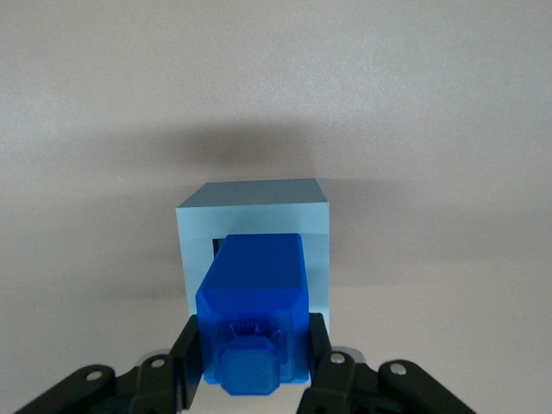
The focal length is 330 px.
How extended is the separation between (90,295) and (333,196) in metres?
0.235

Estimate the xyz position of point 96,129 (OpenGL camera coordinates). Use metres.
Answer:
(-0.145, 0.062, -0.261)

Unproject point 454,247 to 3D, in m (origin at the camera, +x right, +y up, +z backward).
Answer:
(0.151, -0.035, -0.285)

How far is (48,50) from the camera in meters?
0.246

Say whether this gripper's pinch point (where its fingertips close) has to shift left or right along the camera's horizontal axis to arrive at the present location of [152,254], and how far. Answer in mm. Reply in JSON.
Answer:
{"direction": "left", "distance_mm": 101}

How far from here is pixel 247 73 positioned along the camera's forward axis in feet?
0.819

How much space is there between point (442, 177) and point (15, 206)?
1.167 ft

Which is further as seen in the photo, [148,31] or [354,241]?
[354,241]

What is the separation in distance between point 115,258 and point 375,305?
23.5 centimetres

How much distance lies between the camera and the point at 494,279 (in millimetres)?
293

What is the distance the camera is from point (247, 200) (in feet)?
0.678

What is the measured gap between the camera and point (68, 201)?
277 millimetres

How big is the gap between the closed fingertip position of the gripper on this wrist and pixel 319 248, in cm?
6.4

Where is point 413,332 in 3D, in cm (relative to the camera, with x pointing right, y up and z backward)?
(12.4, -11.6, -30.7)

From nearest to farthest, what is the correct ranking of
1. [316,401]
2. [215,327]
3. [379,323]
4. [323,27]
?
[316,401] → [215,327] → [323,27] → [379,323]

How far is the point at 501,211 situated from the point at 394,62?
0.153 metres

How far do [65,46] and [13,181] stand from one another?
0.119 m

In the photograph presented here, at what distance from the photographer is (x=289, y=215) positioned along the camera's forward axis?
0.197m

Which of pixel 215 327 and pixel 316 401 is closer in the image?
pixel 316 401

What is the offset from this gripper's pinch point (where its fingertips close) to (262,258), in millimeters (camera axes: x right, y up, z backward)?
(1, 28, -10)

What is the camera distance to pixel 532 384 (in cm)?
32.1

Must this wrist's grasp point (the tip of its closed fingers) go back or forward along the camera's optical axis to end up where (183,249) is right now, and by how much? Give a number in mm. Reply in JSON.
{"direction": "forward", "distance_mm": 48}

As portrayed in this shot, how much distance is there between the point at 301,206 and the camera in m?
0.195

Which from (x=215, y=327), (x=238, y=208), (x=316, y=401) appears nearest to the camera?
(x=316, y=401)

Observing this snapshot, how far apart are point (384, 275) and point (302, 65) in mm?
187

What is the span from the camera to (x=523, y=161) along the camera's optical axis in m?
0.265

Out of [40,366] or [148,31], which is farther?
[40,366]
